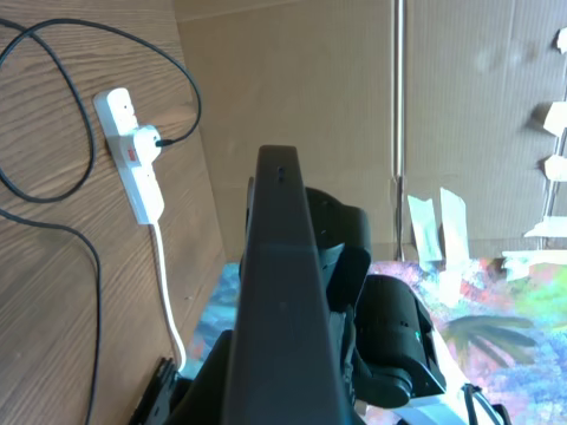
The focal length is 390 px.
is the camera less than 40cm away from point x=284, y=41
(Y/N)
N
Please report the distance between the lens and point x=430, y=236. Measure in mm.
937mm
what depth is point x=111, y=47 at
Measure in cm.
54.2cm
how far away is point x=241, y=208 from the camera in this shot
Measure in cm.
95.5cm
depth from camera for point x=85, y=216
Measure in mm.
465mm
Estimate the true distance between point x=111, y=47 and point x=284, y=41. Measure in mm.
357mm
